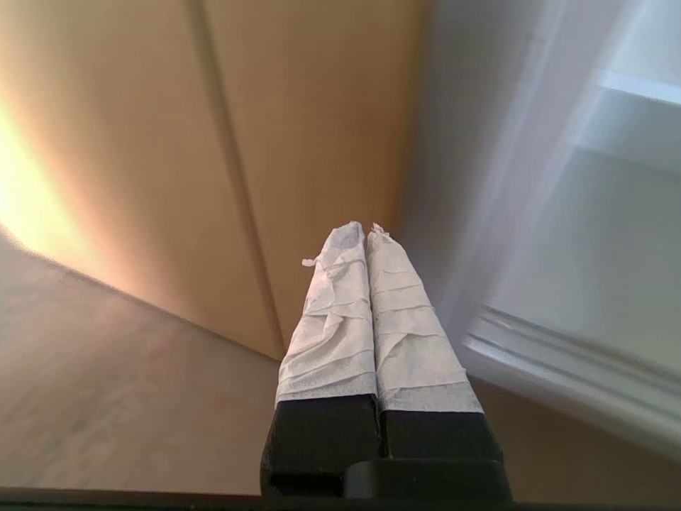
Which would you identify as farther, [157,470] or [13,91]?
[157,470]

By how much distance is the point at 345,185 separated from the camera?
383 mm

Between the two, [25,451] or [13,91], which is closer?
[13,91]

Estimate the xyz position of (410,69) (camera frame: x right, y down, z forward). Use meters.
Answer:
(0.041, -0.111, 0.281)

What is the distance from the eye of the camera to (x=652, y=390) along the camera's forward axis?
74.0 centimetres

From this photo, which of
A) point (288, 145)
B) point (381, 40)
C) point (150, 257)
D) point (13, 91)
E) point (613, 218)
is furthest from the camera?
point (613, 218)

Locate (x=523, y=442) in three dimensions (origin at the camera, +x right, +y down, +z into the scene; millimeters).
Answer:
(296, 304, 758)

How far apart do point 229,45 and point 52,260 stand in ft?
2.84

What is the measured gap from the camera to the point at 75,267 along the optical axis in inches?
36.36

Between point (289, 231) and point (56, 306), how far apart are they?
2.325 feet

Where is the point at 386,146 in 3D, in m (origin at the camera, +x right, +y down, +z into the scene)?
(0.032, -0.077, 0.332)

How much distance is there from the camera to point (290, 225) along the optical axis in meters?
0.46

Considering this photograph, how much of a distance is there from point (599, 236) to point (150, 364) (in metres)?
0.89

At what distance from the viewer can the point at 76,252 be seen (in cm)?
84.2

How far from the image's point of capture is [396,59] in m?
0.28

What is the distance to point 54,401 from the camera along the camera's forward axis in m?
0.81

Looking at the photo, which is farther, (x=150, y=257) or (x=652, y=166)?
(x=652, y=166)

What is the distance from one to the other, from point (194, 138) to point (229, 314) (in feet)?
1.26

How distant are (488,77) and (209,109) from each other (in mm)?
230

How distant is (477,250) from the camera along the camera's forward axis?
55.0 cm

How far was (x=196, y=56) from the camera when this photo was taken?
340 millimetres

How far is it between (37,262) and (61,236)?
0.25m

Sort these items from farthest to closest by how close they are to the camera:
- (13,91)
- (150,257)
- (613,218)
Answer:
(613,218) > (150,257) > (13,91)
